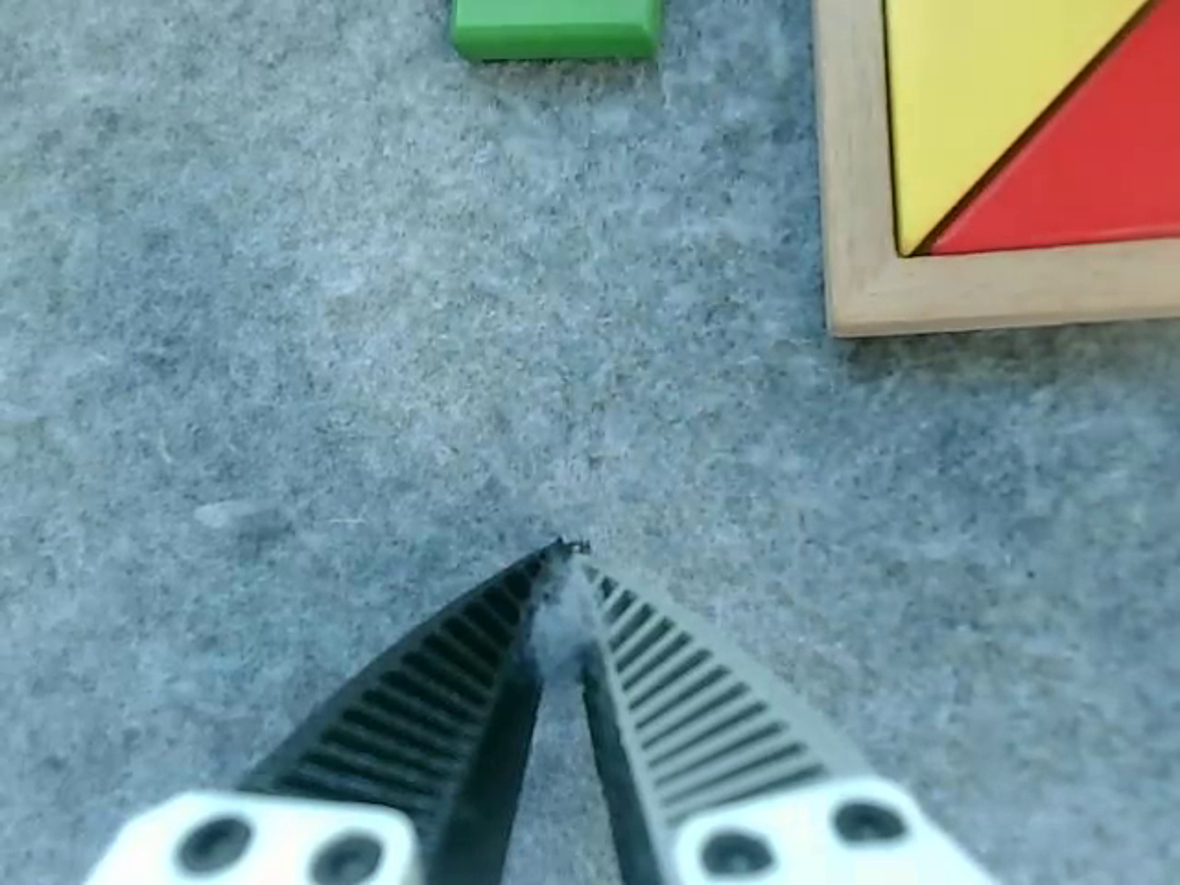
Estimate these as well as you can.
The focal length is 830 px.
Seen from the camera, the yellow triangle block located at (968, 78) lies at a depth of 12.4 cm.
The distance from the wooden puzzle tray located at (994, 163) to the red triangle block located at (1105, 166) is 1.5 cm.
